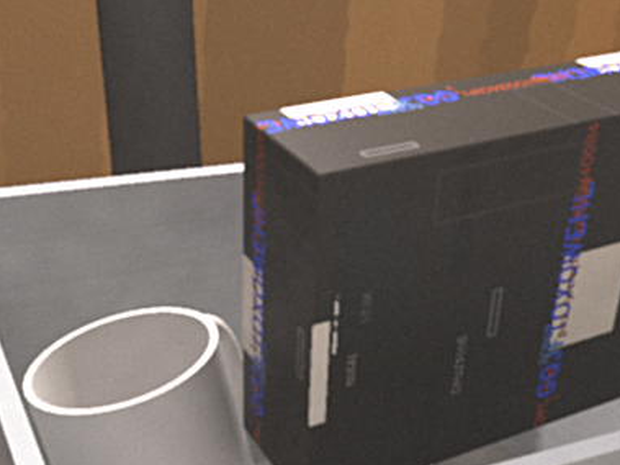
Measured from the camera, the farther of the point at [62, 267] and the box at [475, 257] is the point at [62, 267].
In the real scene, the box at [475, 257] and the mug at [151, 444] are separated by 0.146 m, point to point.
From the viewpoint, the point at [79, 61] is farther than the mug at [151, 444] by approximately 2.488 m.
